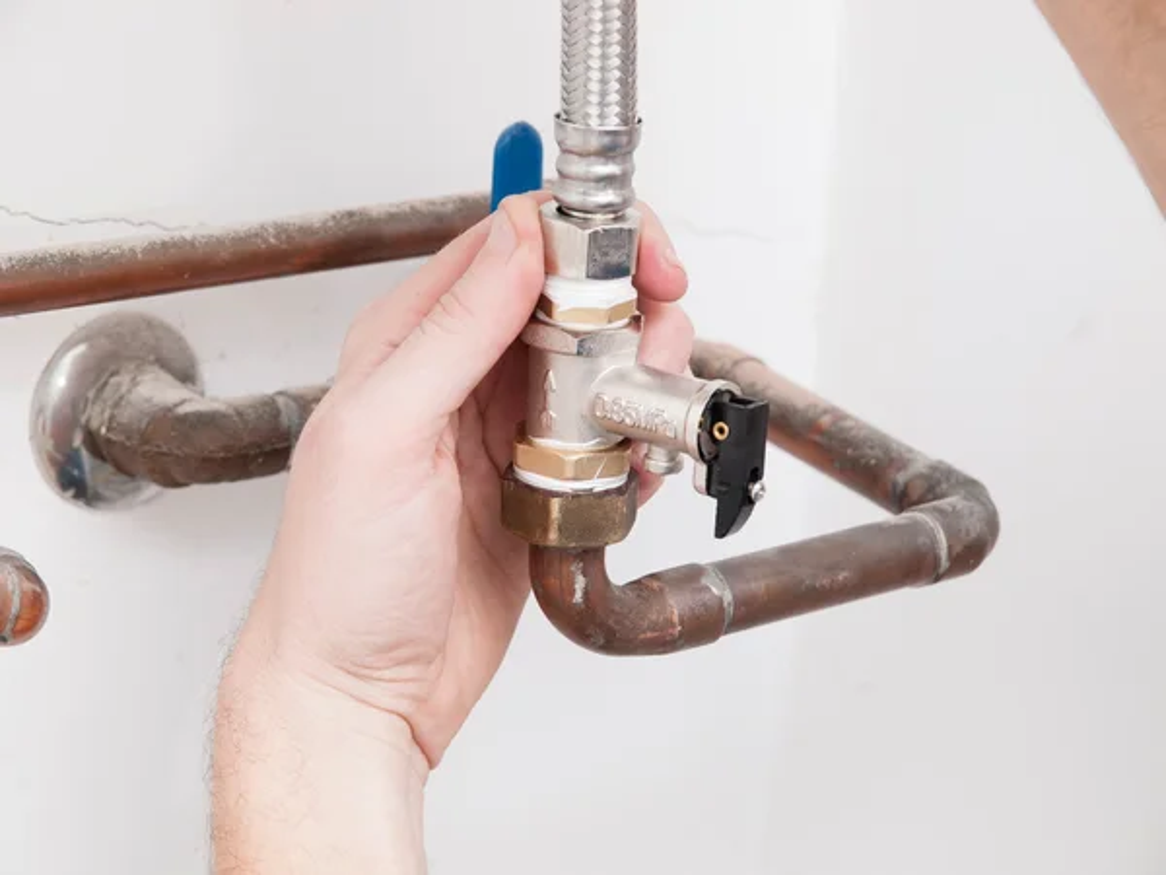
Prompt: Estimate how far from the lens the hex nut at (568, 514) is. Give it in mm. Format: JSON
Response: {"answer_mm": 567}

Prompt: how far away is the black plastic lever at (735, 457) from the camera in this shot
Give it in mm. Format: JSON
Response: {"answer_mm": 535}

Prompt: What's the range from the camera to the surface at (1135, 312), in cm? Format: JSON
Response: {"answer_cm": 76.4}

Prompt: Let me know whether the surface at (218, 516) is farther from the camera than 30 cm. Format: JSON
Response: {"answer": true}

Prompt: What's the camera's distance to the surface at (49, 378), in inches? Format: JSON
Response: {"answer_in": 25.9}

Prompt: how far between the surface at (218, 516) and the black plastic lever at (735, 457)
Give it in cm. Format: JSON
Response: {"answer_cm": 24.0}

